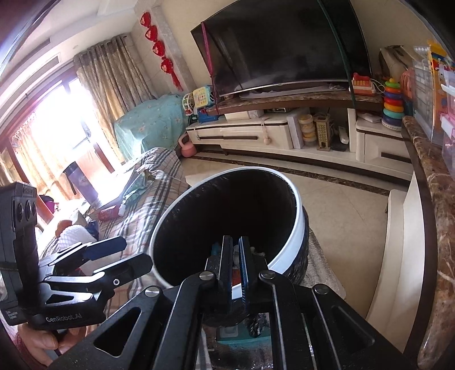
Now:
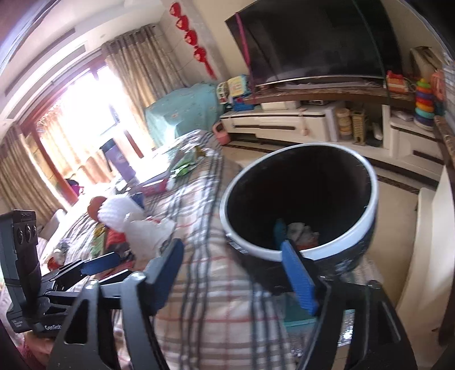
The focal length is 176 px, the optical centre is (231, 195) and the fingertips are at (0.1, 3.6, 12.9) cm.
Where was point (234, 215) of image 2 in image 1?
[164, 246]
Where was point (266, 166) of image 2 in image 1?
[200, 193]
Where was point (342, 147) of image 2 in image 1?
[274, 171]
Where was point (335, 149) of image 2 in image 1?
[268, 173]
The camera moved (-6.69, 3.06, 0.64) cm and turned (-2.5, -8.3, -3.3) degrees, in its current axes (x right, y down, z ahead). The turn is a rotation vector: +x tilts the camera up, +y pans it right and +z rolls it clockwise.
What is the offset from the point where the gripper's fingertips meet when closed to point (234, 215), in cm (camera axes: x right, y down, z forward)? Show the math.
In image 1: (164, 246)
Lens distortion: too large to triangulate
Depth by eye ≈ 23.0 cm
Right of the camera = (x - centre x) × depth / focal length = (234 - 231) × 23.0 / 176 = 0.4 cm
Down from the camera = (y - centre y) × depth / focal length = (215 - 195) × 23.0 / 176 = 2.6 cm
From the fingertips = (right, down, depth) - fingertips = (0.4, 2.6, 23.0) - (0.1, 3.6, 12.9) = (0.3, -1.0, 10.1) cm
Is that point where the fingertips would close? no
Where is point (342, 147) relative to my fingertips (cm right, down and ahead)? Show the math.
In image 1: (274, 171)
Lens distortion: too large to triangulate
Depth by eye ≈ 20.5 cm
Right of the camera ≈ 15.7 cm
Down from the camera ≈ -6.8 cm
From the fingertips = (right, down, depth) - fingertips = (15.7, -6.8, 20.5) - (0.1, 3.6, 12.9) = (15.6, -10.4, 7.6) cm
Is that point where the fingertips would close? no
